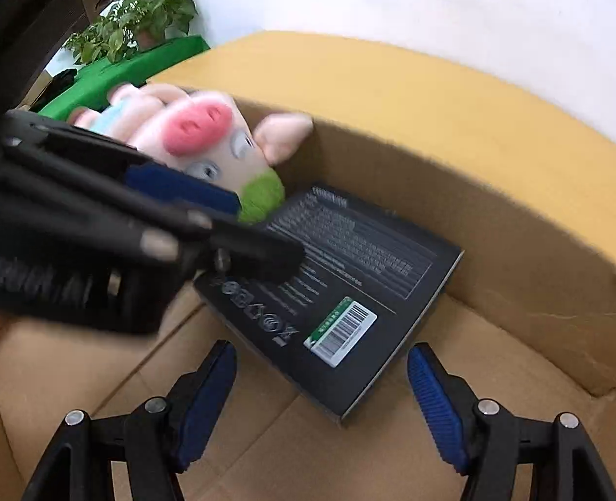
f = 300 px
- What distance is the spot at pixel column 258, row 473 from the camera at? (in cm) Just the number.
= 12.5
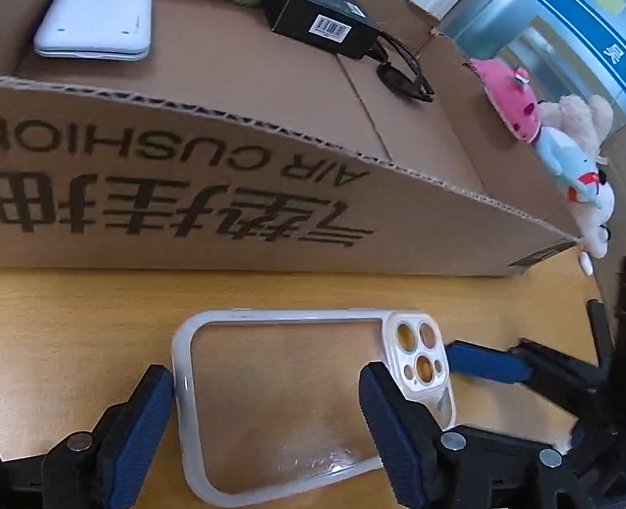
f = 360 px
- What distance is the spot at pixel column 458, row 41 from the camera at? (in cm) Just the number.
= 98.8
